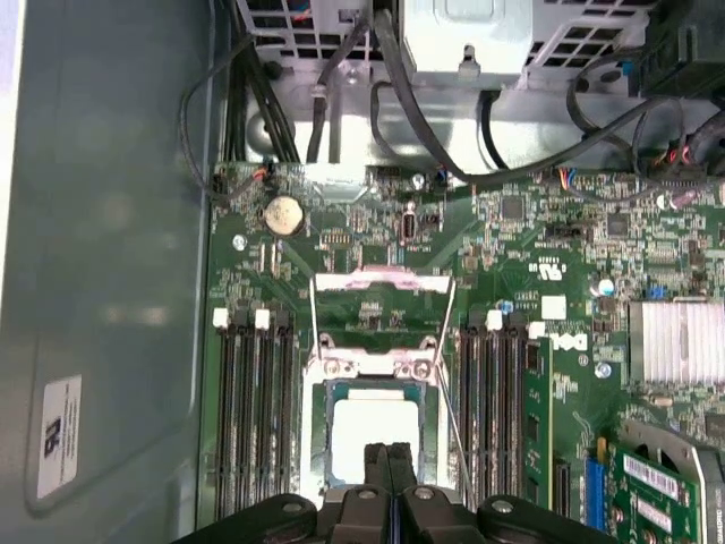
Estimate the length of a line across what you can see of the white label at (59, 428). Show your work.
Real size ~ 3.0 cm
Edges: (56, 488), (62, 380)
Size in pixels = sqrt((62 - 56)**2 + (488 - 380)**2) = 108 px
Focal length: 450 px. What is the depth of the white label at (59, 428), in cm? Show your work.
Depth = focal length * real size / size in pixels = 450 * 3.0 / 108 = 12.5 cm
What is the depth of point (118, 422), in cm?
15.5
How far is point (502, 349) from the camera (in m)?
0.23
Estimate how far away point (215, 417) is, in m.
0.23
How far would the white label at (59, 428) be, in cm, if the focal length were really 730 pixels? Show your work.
Depth = focal length * real size / size in pixels = 730 * 3.0 / 108 = 20.3 cm
